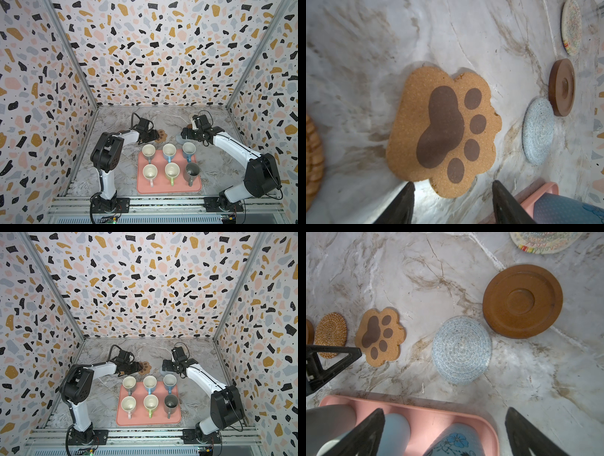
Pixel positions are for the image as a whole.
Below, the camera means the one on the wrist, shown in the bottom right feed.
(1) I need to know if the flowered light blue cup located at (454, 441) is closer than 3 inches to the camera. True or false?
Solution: false
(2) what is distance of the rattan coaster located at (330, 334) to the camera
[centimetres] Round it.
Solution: Depth: 28 centimetres.
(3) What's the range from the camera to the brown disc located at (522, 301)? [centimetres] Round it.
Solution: I'd say 20 centimetres.
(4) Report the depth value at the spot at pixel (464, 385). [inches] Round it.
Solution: I'd say 9 inches.
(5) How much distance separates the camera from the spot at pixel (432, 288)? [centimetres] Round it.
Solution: 24 centimetres or so.
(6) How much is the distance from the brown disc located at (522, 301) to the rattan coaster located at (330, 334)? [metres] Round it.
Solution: The distance is about 0.42 metres.
